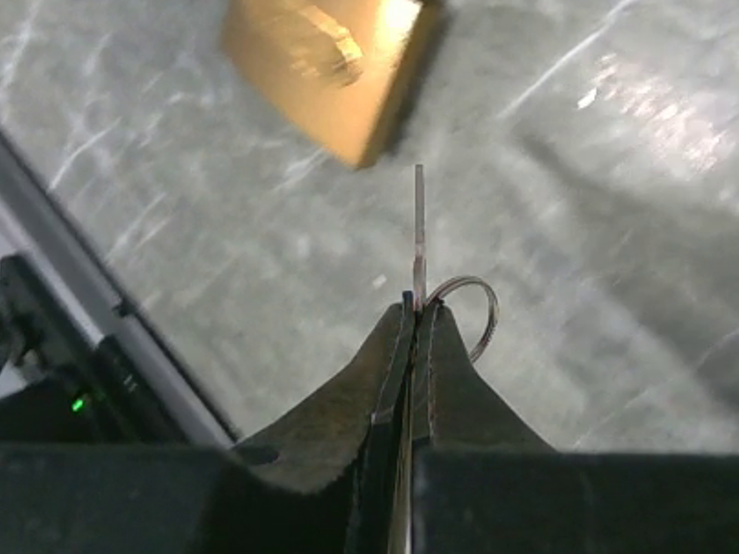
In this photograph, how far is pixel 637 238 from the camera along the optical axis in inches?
6.33

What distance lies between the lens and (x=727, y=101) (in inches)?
5.43

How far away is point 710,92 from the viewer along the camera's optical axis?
0.14m

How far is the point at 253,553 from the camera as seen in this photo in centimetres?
3.9

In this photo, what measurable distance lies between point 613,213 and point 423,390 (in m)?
0.09

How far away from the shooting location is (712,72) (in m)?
0.14

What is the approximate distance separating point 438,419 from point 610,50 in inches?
4.07

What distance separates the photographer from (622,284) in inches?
6.56

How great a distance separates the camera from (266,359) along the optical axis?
11.00 inches

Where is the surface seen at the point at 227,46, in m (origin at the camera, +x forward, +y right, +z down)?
(0.216, -0.042, -0.069)

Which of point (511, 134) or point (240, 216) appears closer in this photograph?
point (511, 134)

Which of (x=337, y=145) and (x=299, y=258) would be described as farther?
(x=299, y=258)

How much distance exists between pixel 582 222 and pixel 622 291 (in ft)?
0.06

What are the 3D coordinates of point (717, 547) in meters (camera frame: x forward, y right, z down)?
(0.030, 0.015, 0.012)

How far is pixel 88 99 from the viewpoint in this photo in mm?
314

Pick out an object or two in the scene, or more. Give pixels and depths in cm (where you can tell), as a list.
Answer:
- key ring (471, 308)
- thin metal key (419, 238): 20.7 cm

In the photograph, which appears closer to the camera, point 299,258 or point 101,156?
point 299,258

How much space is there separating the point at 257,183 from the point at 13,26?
0.17 m
